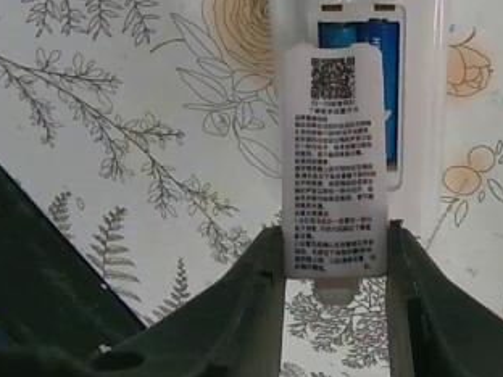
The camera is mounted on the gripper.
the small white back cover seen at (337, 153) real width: 2 centimetres
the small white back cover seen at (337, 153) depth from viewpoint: 14 centimetres
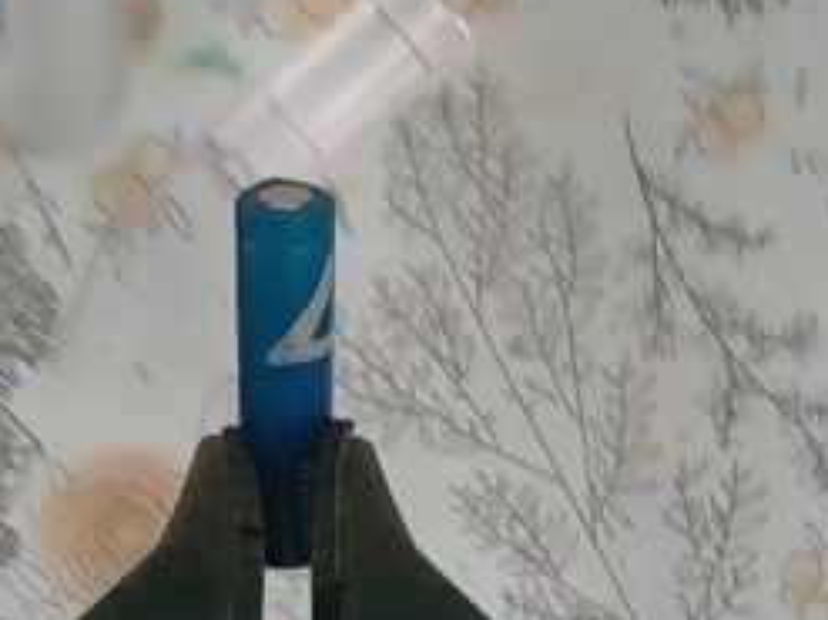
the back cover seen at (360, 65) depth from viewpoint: 28 centimetres
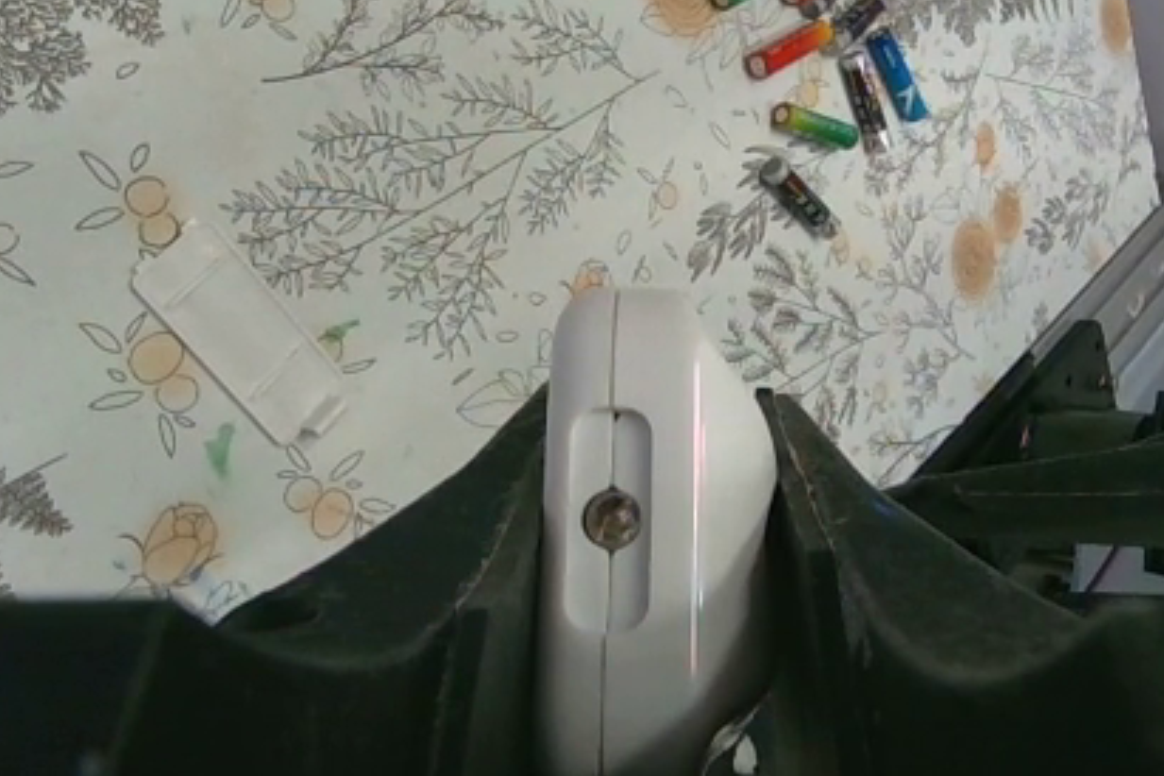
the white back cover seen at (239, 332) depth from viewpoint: 27 centimetres
